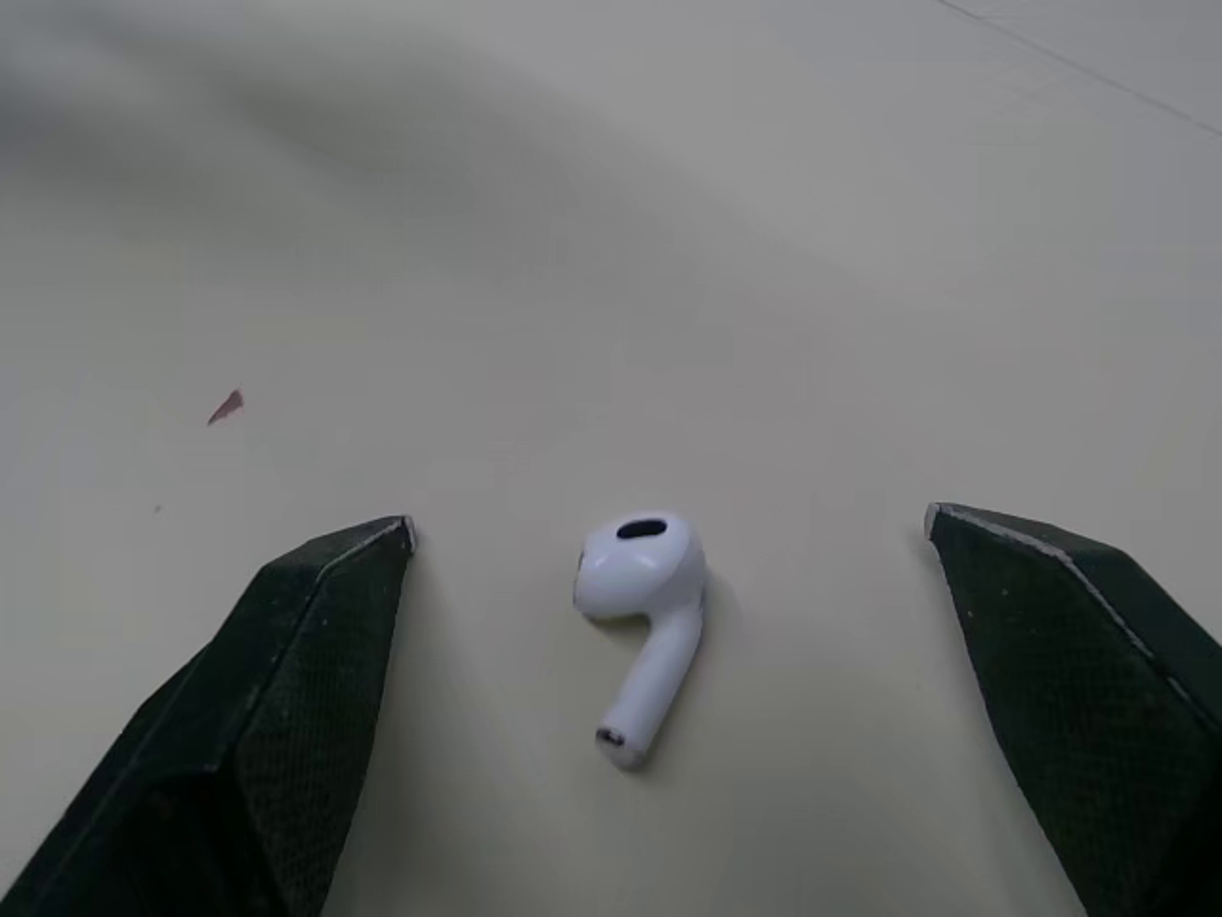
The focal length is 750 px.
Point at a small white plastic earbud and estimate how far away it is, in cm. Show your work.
Location: (642, 562)
Endpoints: (639, 514), (639, 765)
Apparent span = 765 - 514 = 251 px
Real span ≈ 3.4 cm
Distance from the camera = focal length * real span / apparent span = 750 * 3.4 / 251 = 10.2 cm
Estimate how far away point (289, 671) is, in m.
0.065
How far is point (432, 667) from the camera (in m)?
0.102
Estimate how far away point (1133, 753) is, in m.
0.062
